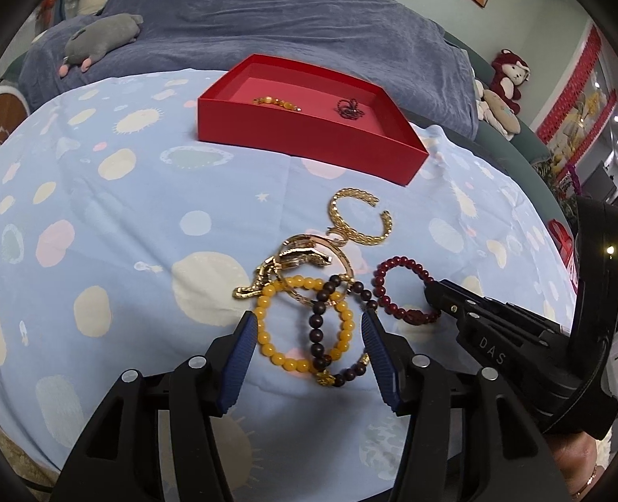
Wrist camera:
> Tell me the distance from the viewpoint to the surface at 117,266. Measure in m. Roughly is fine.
Close to 0.13 m.
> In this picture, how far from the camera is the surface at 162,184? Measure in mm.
Close to 176 mm.
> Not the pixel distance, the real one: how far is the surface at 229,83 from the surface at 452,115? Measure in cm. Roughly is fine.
Looks like 115 cm.
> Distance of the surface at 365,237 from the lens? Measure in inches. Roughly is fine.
About 8 in from the camera.
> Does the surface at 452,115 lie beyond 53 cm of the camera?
yes
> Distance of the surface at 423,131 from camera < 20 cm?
no
